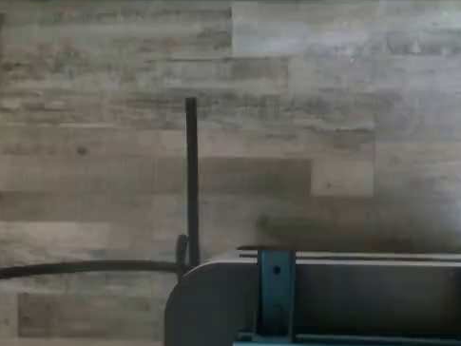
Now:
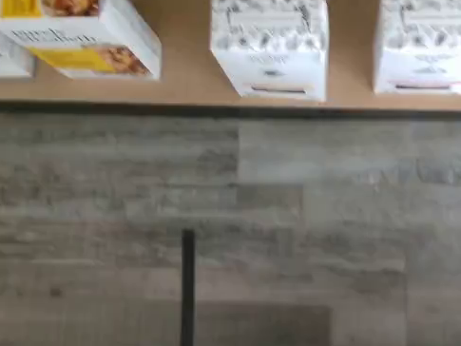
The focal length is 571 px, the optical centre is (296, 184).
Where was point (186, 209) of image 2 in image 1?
[188, 80]
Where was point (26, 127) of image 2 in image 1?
[46, 10]
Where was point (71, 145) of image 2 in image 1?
[87, 25]
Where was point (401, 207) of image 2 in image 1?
[372, 75]
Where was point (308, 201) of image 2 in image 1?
[292, 72]
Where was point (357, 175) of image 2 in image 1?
[335, 48]
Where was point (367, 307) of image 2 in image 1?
[342, 160]
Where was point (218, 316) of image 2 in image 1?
[218, 169]
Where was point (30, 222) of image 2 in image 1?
[57, 93]
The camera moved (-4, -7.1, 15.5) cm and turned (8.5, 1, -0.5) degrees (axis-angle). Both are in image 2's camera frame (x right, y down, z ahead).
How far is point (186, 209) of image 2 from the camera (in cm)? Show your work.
In image 1: (188, 80)
Lens distortion: small
Without the rotation = (188, 80) rotated by (-8.5, -1, 0.5) degrees = (180, 165)
Disparity in y = 165 - 209 = -44 px
Pixels from centre = 165 - 184 = -19 px
Depth = (focal length * move down - pixels from centre * move ahead) / disparity = (571 * (-7.1) - (-19) * 15.5) / (-44) = (-4054.1 - (-294.5)) / (-44) = -3759.6 / (-44) = 85.4 cm
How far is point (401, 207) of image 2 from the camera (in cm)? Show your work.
In image 1: (372, 75)
Lens distortion: small
Without the rotation = (372, 75) rotated by (-8.5, -1, 0.5) degrees = (361, 162)
Disparity in y = 162 - 207 = -45 px
Pixels from centre = 162 - 184 = -22 px
Depth = (focal length * move down - pixels from centre * move ahead) / disparity = (571 * (-7.1) - (-22) * 15.5) / (-45) = (-4054.1 - (-341)) / (-45) = -3713.1 / (-45) = 82.5 cm
